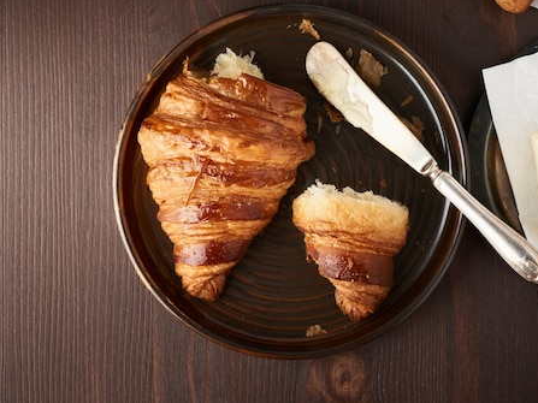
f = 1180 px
Before the grasp: does the baked pastry at (219, 169) fit within a 20 centimetres grip aperture?
(1) No
(2) Yes
(2) Yes
Tell me how wide the round plate rim at (454, 150) is.
(1) 36.2 centimetres
(2) 66.8 centimetres
(3) 19.6 centimetres
(3) 19.6 centimetres
To pick up the brown glazed plate at (340, 161), how wide is it across?
(1) 9.3 centimetres
(2) 19.7 centimetres
(3) 4.4 centimetres
(2) 19.7 centimetres
